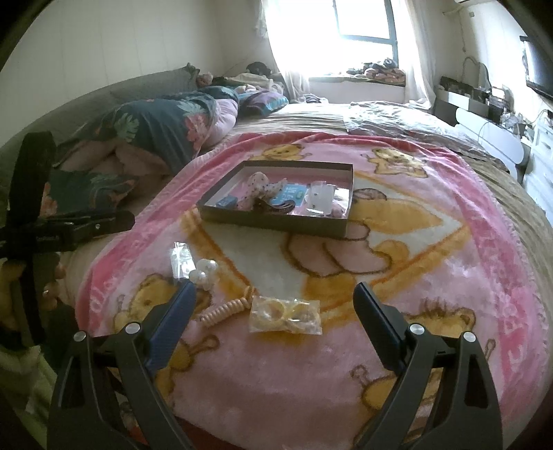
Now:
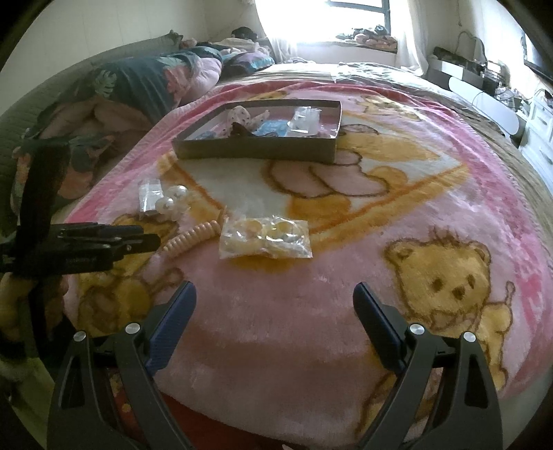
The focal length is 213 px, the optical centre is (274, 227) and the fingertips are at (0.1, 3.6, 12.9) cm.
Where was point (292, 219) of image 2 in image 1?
[307, 300]
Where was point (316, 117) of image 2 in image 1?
[330, 194]
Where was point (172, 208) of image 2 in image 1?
[204, 280]
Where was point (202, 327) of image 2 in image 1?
[235, 381]
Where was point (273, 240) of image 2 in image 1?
[292, 320]
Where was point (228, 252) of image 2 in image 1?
[257, 328]
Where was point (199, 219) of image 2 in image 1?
[228, 292]
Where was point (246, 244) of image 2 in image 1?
[272, 322]
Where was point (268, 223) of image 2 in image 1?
[288, 306]
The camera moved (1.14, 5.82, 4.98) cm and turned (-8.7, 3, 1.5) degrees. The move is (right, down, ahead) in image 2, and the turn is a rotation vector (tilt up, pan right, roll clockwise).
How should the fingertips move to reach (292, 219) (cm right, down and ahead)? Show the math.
In image 1: (307, 300)
Lens distortion: too large to triangulate
Estimated depth ≈ 20.6 cm
Right of the camera = (x − centre x) × depth ÷ focal length = (292 − 274) × 20.6 ÷ 213 = 1.7 cm
Down from the camera = (y − centre y) × depth ÷ focal length = (219 − 227) × 20.6 ÷ 213 = -0.8 cm
Offset = (right, down, depth) − fingertips = (1.7, -0.8, 20.6) − (0.1, 3.6, 12.9) = (1.6, -4.4, 7.7) cm
If I closed now, would that point be between the fingertips? no
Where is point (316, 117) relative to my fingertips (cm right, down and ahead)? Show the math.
In image 1: (330, 194)
Lens distortion: too large to triangulate
Estimated depth ≈ 29.1 cm
Right of the camera ≈ 6.4 cm
Down from the camera ≈ -16.8 cm
Offset = (right, down, depth) − fingertips = (6.4, -16.8, 29.1) − (0.1, 3.6, 12.9) = (6.3, -20.4, 16.2) cm
If I closed now, would that point be between the fingertips? no
